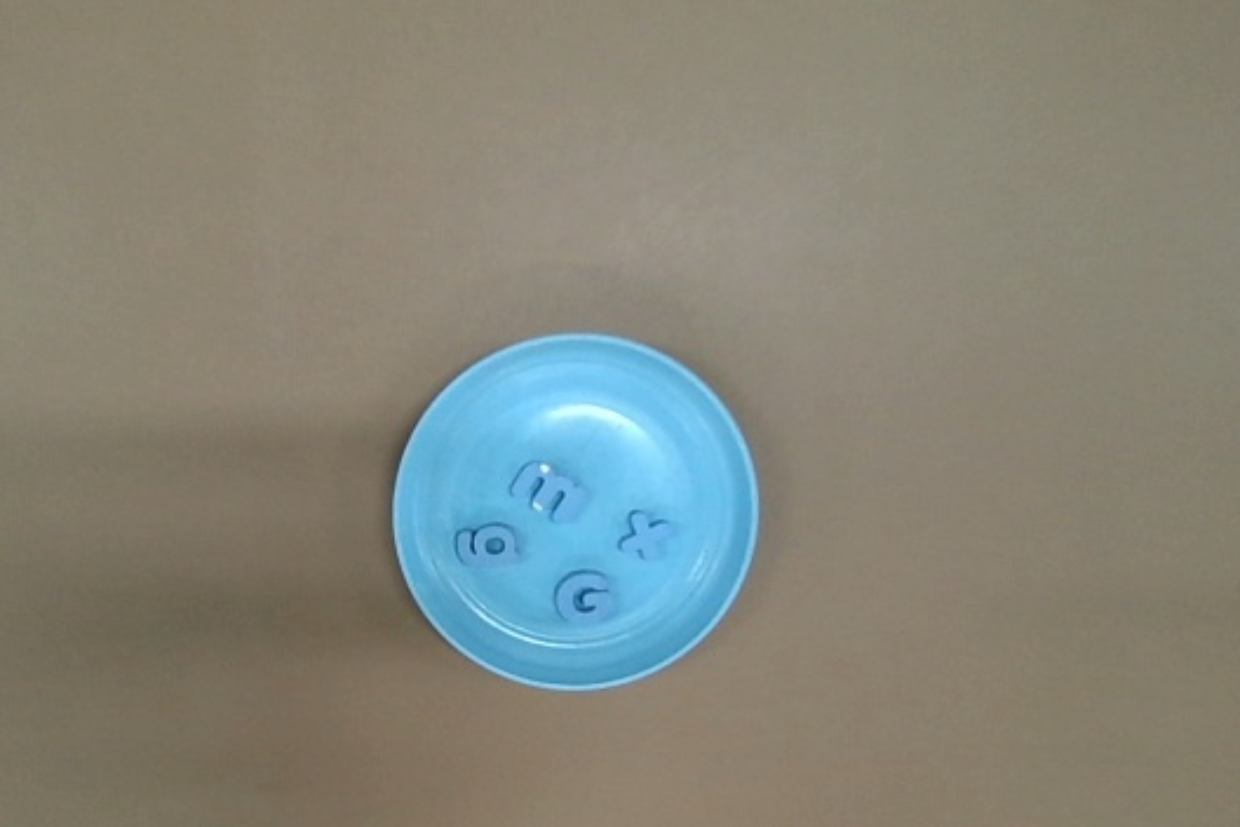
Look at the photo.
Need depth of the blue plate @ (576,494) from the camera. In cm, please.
Maybe 51.0 cm.
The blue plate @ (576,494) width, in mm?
The blue plate @ (576,494): about 197 mm.
